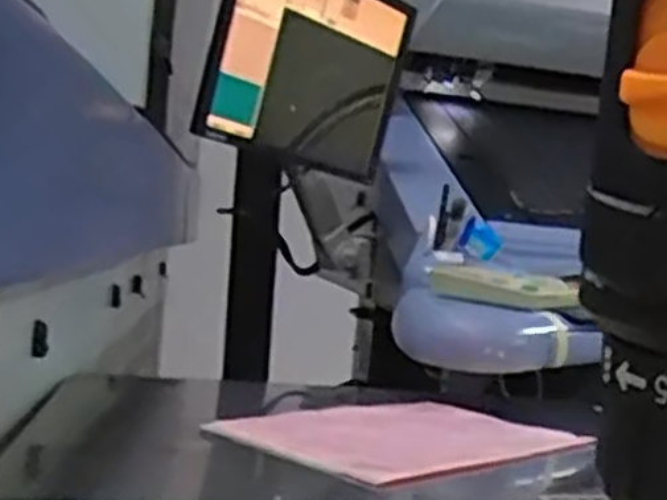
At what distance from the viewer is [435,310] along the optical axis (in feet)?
3.951

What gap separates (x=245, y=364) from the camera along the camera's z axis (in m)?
2.195

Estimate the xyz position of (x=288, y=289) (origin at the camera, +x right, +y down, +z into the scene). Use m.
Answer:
(-0.099, 0.092, 2.244)

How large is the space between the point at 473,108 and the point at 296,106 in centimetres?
73.6

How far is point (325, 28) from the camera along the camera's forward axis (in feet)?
5.020

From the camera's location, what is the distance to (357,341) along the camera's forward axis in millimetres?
2475

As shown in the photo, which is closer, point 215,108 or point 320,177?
point 215,108

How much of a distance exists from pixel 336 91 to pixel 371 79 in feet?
0.282

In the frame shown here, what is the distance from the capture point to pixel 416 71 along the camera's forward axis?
6.816 ft

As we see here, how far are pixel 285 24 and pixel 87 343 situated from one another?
547 millimetres

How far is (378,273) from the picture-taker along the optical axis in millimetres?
1819

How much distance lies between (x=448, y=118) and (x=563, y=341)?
111.8 centimetres

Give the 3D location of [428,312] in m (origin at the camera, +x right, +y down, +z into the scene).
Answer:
(0.120, 0.078, 1.211)

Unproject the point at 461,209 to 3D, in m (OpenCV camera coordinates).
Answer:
(0.180, -0.057, 1.348)

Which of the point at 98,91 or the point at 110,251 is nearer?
the point at 98,91

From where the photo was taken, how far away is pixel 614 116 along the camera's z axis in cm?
14.1

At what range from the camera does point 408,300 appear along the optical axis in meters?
1.254

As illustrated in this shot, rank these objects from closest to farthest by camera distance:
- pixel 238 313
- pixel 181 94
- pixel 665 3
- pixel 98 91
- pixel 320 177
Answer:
pixel 665 3 → pixel 98 91 → pixel 320 177 → pixel 181 94 → pixel 238 313

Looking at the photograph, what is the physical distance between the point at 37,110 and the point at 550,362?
62.4cm

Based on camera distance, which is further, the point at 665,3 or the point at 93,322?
the point at 93,322

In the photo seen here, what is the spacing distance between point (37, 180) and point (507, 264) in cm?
67.4

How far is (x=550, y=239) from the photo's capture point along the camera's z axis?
1441 mm

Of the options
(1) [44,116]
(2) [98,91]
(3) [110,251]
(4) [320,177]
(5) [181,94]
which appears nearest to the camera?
(1) [44,116]
